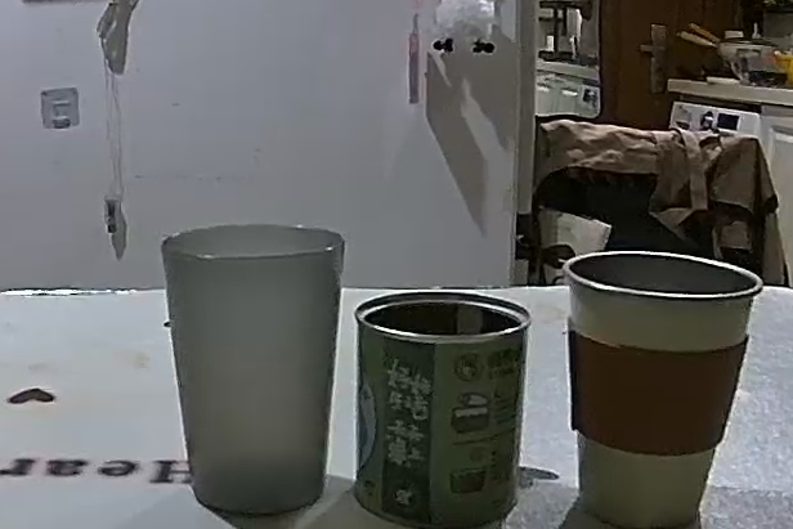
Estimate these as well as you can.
Of the two sideways gaps around the brown-sleeved paper cup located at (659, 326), is the gap to the left border the smaller one? no
If a sheet slid horizontally across the camera's lens and covered the frosted grey tumbler before the brown-sleeved paper cup, which side did it come in from, right or left? left
To group a napkin with the frosted grey tumbler, which side of the photo, right or left, should it be placed on? left
